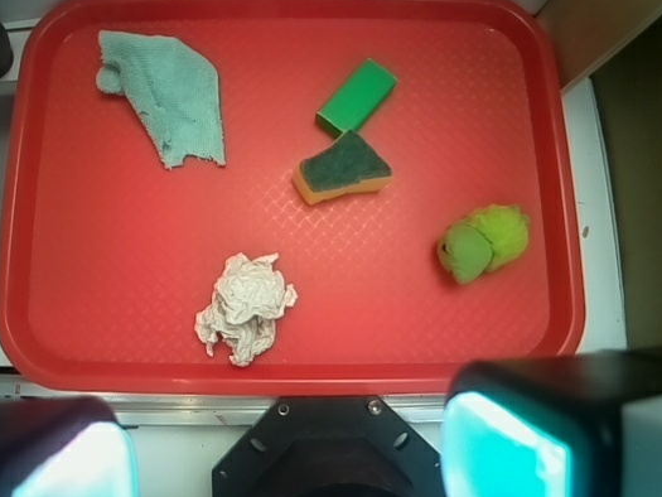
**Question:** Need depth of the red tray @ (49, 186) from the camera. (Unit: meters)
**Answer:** 0.283 meters

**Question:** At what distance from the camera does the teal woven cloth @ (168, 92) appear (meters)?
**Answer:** 0.297 meters

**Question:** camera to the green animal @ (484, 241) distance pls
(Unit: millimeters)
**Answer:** 293 millimeters

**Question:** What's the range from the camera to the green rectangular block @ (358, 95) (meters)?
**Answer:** 0.312 meters

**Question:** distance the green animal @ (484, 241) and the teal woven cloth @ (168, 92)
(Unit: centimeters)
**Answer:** 25.1 centimeters

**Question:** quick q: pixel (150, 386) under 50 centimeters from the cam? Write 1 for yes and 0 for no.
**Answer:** 1

